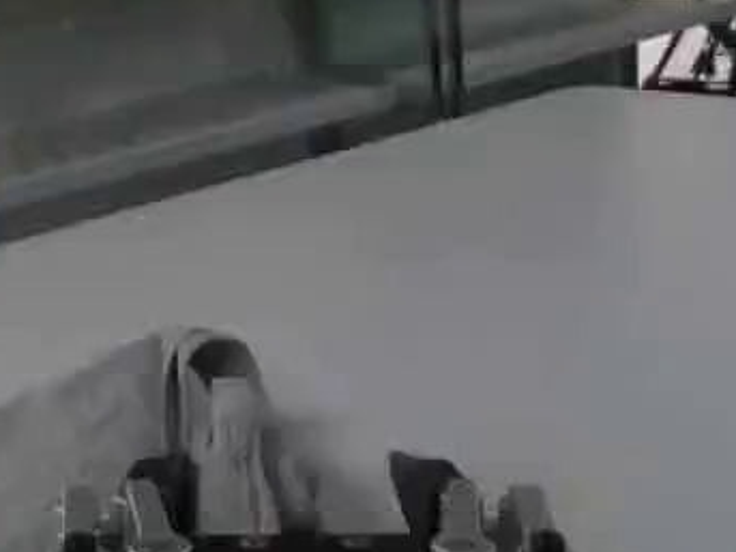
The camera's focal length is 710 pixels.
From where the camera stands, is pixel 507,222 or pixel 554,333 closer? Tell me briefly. Pixel 554,333 is the nearer one.
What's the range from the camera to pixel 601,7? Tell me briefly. 1.91 m or so.
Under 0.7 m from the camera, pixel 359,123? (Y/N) N
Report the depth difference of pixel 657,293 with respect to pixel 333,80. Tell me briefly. -1.07 m, approximately.
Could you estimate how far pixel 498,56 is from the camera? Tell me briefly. About 1.49 m.
